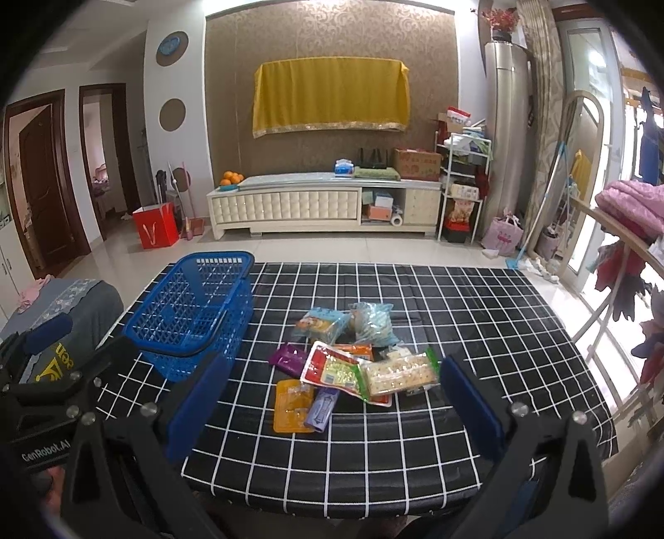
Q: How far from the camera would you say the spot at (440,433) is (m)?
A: 0.301
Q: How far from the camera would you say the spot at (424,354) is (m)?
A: 0.392
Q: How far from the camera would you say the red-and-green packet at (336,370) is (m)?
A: 0.387
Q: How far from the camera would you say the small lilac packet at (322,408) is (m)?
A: 0.330
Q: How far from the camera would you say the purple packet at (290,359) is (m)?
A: 0.420
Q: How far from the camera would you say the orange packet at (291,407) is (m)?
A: 0.346
